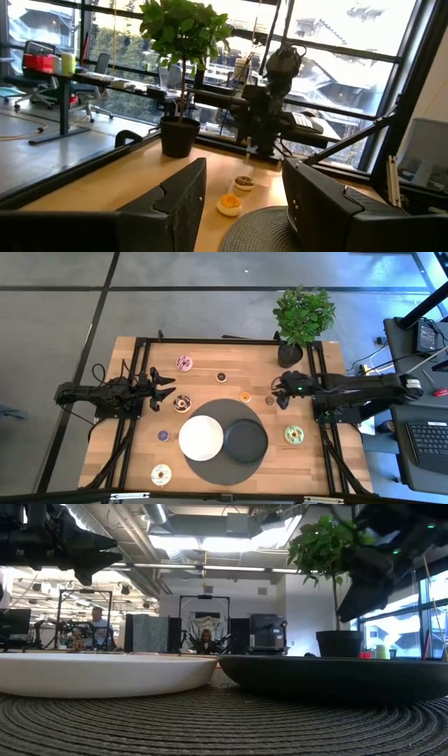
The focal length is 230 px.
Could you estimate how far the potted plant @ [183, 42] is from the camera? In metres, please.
0.54

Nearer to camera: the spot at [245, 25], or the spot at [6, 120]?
spot at [245, 25]

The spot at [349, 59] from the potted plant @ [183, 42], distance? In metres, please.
3.23

